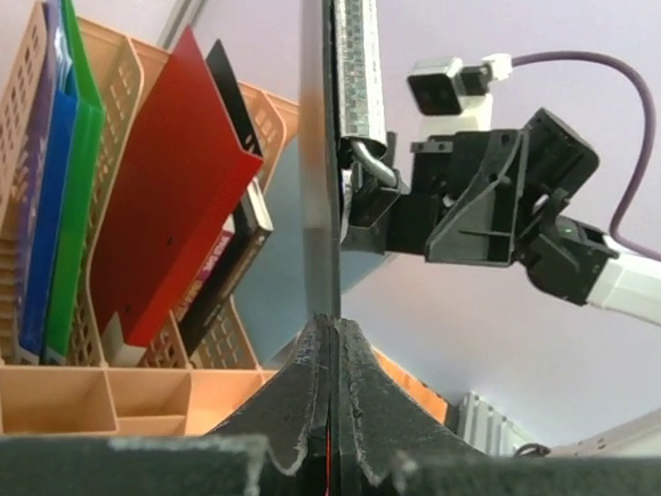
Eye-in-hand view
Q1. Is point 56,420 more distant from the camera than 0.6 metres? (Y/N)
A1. N.

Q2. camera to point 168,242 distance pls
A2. 0.474 metres.

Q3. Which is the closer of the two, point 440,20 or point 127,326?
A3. Point 127,326.

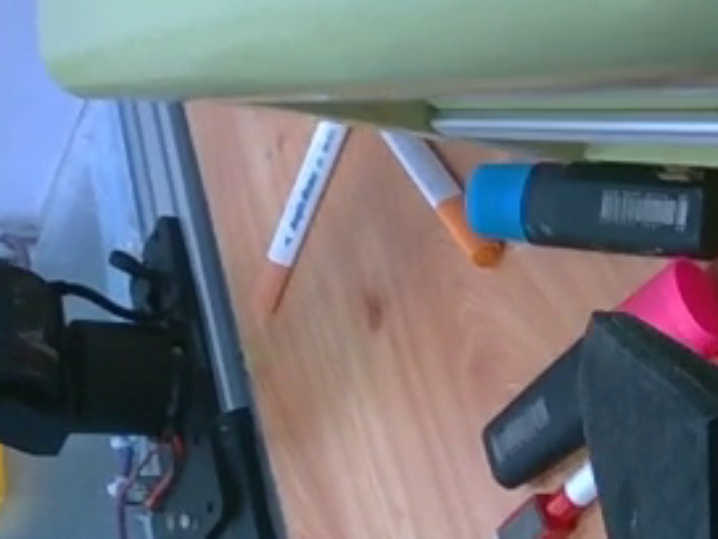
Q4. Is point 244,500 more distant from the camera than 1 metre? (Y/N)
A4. N.

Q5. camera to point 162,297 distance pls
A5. 0.666 metres.

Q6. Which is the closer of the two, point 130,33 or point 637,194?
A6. Point 130,33.

